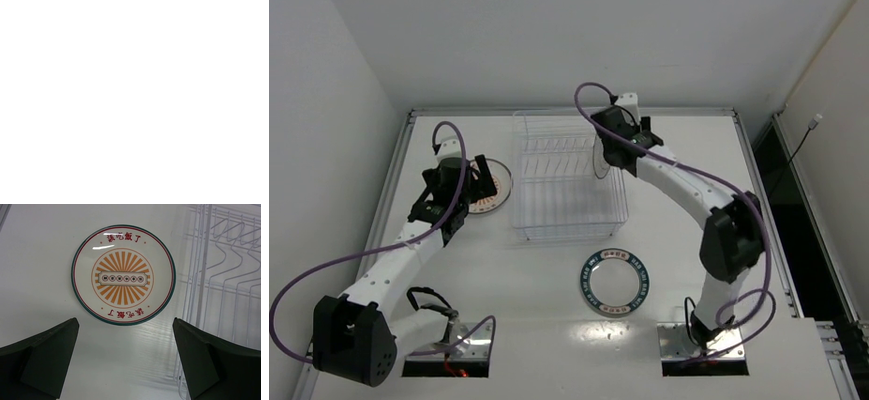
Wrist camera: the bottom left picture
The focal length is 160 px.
Can I get the width of the orange sunburst plate seen at (123, 275)? Answer in a sentence.
Measured across, the orange sunburst plate seen at (123, 275) comes to 199 mm.
